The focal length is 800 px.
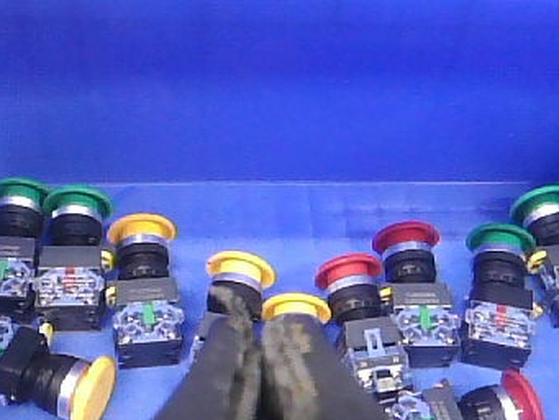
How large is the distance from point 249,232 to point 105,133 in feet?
0.342

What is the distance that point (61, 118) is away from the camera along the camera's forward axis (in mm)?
452

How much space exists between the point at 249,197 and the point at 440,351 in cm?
15.2

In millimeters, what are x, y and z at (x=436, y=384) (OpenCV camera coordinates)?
(84, 93, 435)

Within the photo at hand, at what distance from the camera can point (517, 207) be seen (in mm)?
489

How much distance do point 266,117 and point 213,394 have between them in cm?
37.9

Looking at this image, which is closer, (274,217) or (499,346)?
(499,346)

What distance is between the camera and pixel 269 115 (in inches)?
18.29

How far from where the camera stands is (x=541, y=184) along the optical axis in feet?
1.748

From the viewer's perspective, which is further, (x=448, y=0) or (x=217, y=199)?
(x=217, y=199)

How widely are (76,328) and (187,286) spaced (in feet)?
0.221

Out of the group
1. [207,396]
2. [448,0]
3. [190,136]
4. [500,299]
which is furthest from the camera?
[190,136]

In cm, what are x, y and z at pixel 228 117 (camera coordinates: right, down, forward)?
(-2.9, -5.4, 46.3)

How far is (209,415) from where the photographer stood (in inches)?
3.46

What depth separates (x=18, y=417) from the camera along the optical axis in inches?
15.88

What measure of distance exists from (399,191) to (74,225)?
8.10 inches

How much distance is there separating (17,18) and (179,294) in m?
0.173

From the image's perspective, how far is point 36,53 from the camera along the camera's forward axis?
0.415 meters

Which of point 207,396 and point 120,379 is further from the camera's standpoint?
point 120,379

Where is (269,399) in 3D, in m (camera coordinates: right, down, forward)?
(-0.001, 0.025, 0.106)

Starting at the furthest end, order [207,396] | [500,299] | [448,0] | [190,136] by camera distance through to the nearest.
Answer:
[190,136] > [500,299] > [448,0] > [207,396]

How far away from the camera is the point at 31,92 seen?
0.435 meters

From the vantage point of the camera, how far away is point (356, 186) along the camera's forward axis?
518 mm
